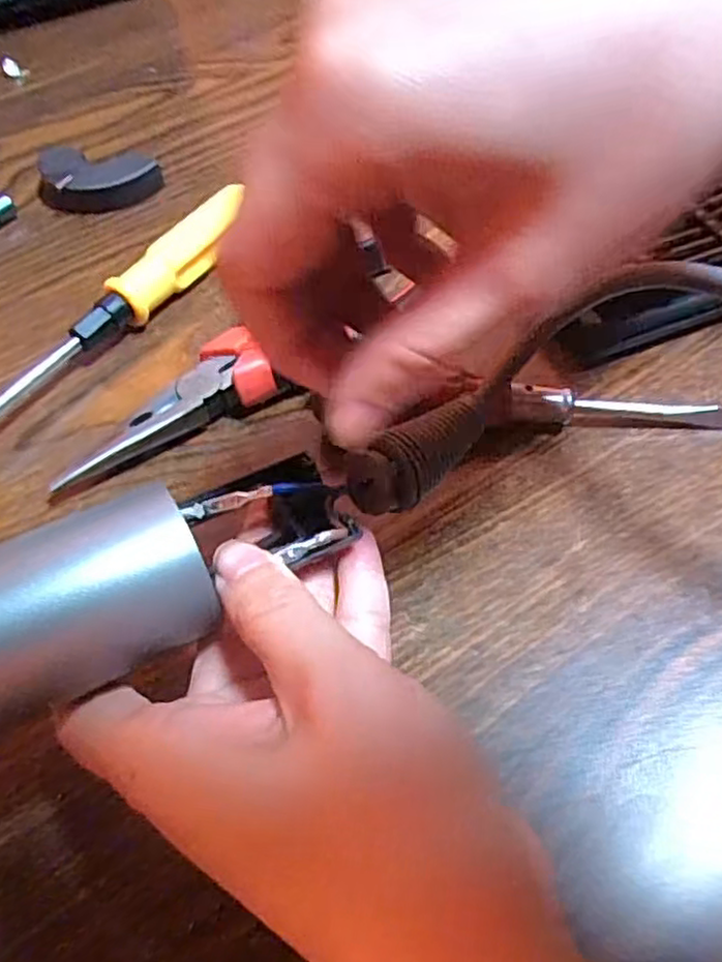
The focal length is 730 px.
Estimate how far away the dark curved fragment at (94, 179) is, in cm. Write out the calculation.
Edge pixels: (39, 180), (163, 180)
Actual size: about 5.8 cm
Size in pixels = 163 - 39 = 124 px
Distance from the camera = focal length * actual size / size in pixels = 730 * 5.8 / 124 = 34.1 cm
